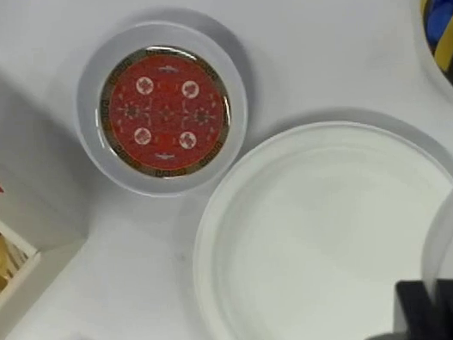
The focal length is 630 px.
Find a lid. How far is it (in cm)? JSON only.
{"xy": [160, 104], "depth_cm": 32.6}
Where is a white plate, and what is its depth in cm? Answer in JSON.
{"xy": [324, 203], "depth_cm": 34.3}
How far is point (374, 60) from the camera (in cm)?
33.2
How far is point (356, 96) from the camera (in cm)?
33.4
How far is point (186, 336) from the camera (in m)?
0.350
